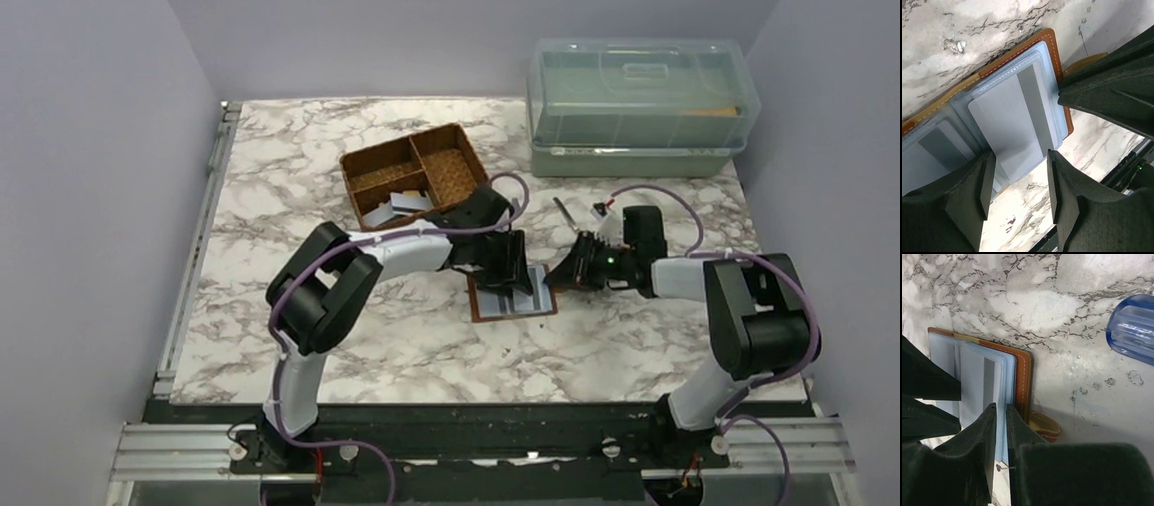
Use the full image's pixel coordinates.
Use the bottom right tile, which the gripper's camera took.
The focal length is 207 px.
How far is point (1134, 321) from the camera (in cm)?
7.3
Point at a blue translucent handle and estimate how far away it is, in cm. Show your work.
Pixel: (1144, 332)
Opposite edges: (1140, 293), (1140, 361)
Size in the image = 361 − 293 = 68 px
True size ≈ 2.5 cm
Depth = focal length × true size / size in the image = 207 × 2.5 / 68 = 7.6 cm
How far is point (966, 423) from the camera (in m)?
0.210
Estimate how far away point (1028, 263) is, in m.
0.124
